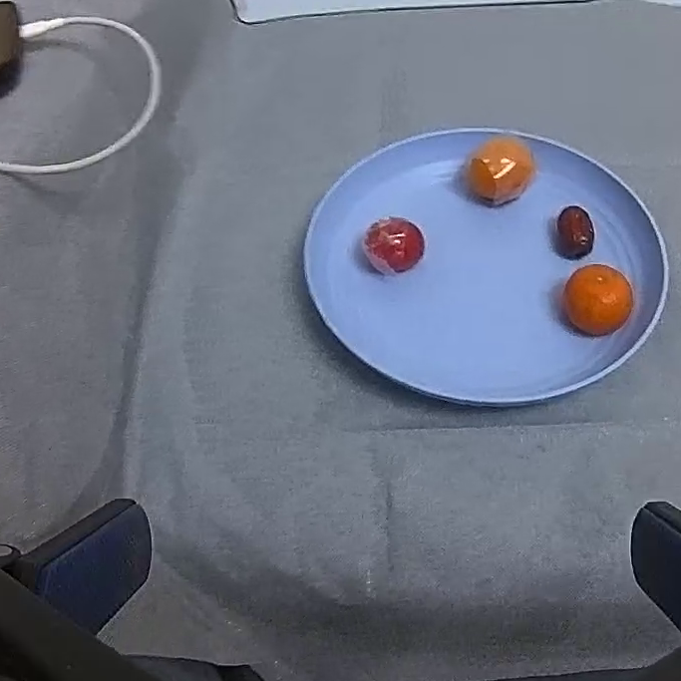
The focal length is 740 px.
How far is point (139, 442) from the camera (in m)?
0.36
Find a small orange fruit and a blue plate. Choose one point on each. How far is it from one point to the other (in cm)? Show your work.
Small orange fruit: pixel (597, 295), depth ≈ 37.0 cm
Blue plate: pixel (470, 326), depth ≈ 38.9 cm
Gap in the image plane ≈ 6.6 cm
Depth gap = 38.9 − 37.0 = 1.9 cm
Distance = √(gap in the image plane² + depth gap²) = √(6.6² + 1.9²) = 6.9 cm
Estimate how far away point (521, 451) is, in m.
0.35
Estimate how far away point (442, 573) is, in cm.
32.1
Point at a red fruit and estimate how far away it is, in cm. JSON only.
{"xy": [393, 245], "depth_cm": 39.8}
